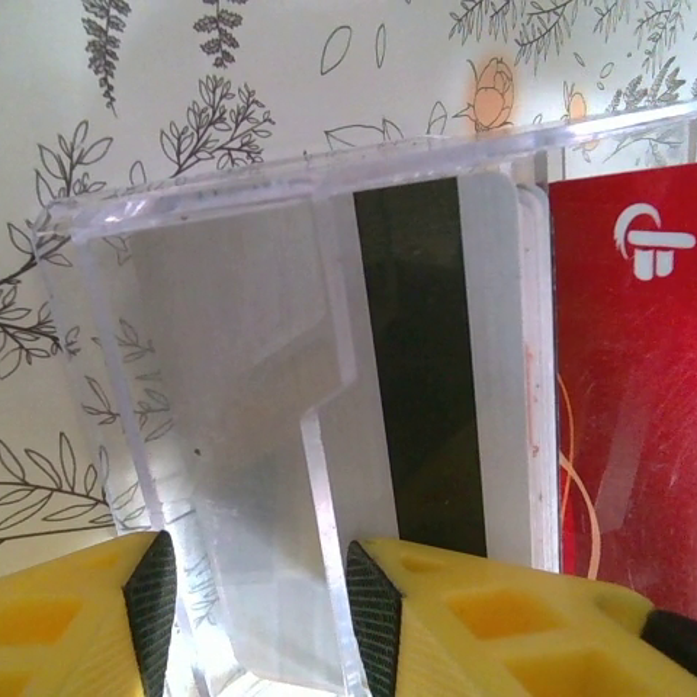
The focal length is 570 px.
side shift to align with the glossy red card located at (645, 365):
right: 52 mm
